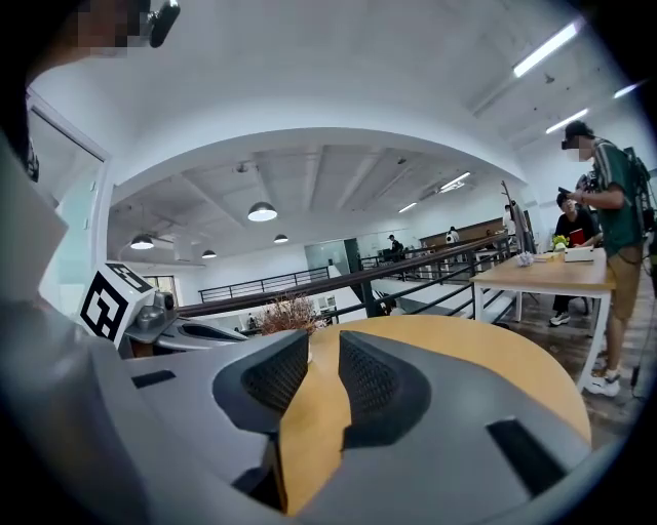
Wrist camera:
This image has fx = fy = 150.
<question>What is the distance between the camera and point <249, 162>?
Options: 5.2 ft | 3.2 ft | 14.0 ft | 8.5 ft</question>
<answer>8.5 ft</answer>
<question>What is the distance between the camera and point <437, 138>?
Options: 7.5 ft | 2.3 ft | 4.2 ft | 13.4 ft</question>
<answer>4.2 ft</answer>
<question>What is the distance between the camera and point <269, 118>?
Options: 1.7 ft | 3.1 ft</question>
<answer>3.1 ft</answer>
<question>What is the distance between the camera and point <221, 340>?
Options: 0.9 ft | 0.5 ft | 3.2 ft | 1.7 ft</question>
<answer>0.5 ft</answer>
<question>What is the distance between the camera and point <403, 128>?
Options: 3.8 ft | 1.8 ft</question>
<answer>3.8 ft</answer>
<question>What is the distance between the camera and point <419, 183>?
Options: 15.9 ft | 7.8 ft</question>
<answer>15.9 ft</answer>
